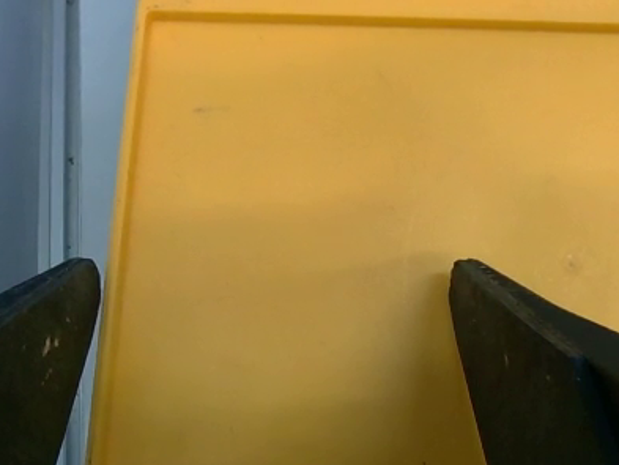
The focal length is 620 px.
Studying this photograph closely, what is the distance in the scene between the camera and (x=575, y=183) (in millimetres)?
161

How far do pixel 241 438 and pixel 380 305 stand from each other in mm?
46

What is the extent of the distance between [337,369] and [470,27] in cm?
10.0

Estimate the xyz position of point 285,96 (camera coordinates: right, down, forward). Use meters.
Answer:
(-0.006, -0.036, 0.164)

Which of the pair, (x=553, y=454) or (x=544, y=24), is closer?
(x=553, y=454)

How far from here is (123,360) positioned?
14.6 centimetres

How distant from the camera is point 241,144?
16.1 cm

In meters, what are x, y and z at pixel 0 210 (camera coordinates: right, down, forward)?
(-0.192, -0.014, 0.377)

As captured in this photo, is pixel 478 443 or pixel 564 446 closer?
pixel 564 446

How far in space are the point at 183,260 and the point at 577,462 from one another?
99 millimetres

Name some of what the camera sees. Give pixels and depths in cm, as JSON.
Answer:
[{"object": "yellow drawer", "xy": [419, 166], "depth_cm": 16.2}]

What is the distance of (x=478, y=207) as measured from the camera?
0.160 m

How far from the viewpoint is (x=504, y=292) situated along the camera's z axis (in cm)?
11.9

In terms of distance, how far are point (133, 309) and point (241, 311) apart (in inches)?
1.04

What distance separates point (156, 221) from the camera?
15.5 centimetres

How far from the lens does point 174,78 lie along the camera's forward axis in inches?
6.47

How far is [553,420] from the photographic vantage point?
0.093 metres

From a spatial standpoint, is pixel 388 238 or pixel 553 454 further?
pixel 388 238
